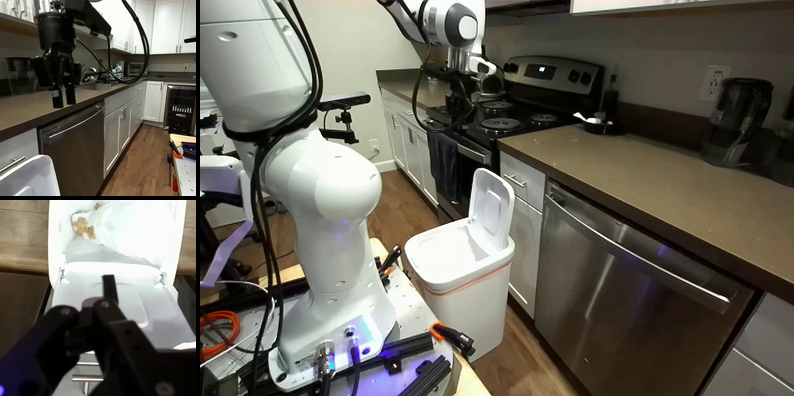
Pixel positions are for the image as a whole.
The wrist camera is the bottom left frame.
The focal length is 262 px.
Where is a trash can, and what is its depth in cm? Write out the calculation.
Position in the image: (55, 218)
Opposite edges: (47, 250), (182, 239)
Apparent size = √((182 − 47)² + (250 − 239)²) = 135 px
Actual size ≈ 32.7 cm
Distance = focal length × actual size / apparent size = 262 × 32.7 / 135 = 63.5 cm
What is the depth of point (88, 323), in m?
0.118
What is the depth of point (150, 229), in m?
0.693
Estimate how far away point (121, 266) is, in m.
0.686
